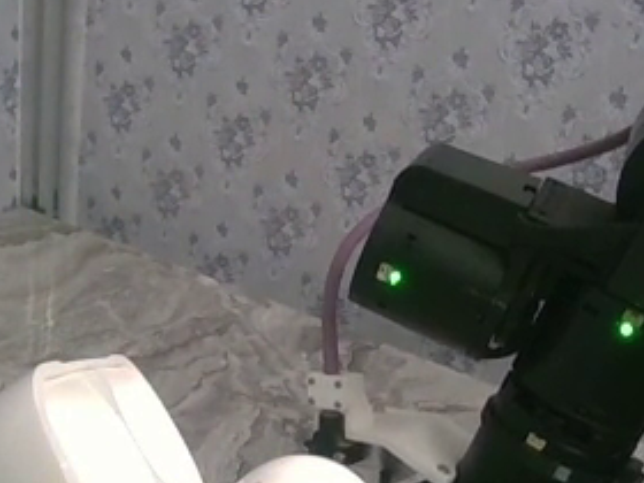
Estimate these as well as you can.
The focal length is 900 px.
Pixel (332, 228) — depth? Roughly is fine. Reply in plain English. From the lens, pixel (332, 228) is about 79 cm away.
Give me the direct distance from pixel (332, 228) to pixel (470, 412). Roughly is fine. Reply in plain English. Pixel (470, 412) lies at a distance from pixel (332, 228) of about 22 cm.
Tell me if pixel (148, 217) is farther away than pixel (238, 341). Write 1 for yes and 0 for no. 1
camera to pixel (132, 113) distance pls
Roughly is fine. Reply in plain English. The depth of pixel (132, 113) is 84 cm.
